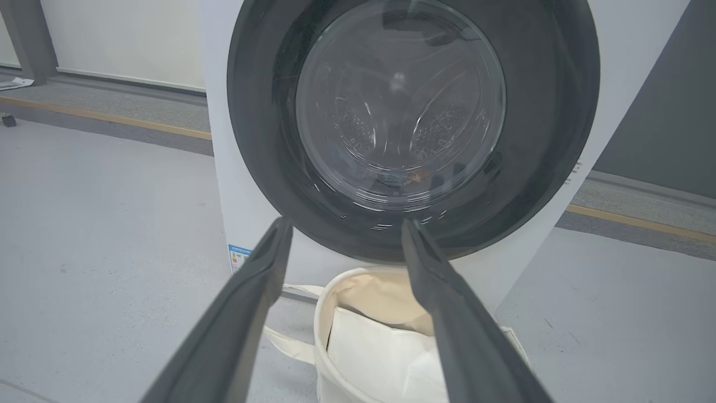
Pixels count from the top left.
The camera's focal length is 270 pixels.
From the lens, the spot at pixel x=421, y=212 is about 19.5in away.
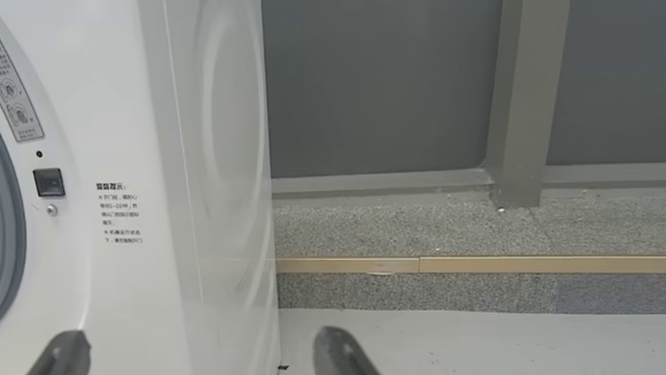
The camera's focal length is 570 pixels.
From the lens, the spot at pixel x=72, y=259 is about 17.8in away.
